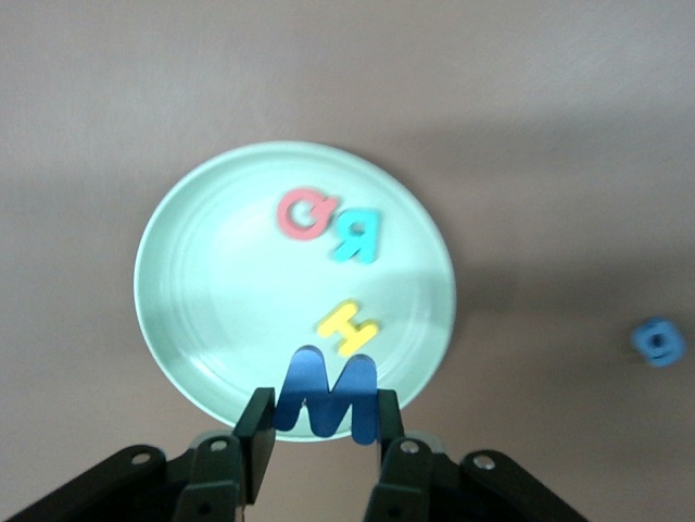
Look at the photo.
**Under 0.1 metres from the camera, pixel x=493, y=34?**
no

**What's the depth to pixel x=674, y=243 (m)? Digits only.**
0.270

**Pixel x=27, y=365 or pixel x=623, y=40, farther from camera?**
pixel x=27, y=365

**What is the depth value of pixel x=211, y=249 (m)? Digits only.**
0.273

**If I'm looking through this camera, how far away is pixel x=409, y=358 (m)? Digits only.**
0.281

